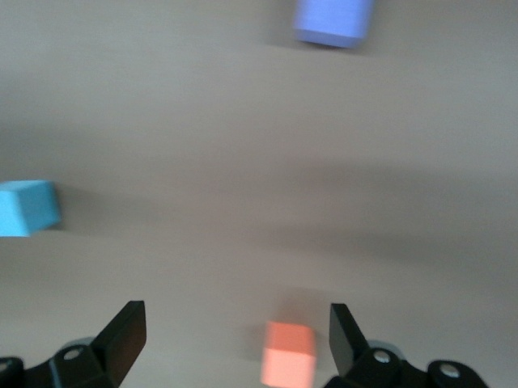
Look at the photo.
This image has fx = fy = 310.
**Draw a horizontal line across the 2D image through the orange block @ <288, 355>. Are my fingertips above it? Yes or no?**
Yes.

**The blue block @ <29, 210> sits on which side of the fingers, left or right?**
I'm going with left.

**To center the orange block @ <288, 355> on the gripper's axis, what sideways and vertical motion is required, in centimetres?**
It's 5.0 cm right and 18.5 cm down in the gripper's frame.

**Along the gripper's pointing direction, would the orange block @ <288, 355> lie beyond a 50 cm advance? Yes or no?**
No.

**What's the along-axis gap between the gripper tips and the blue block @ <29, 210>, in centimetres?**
I'd say 24.1 cm.

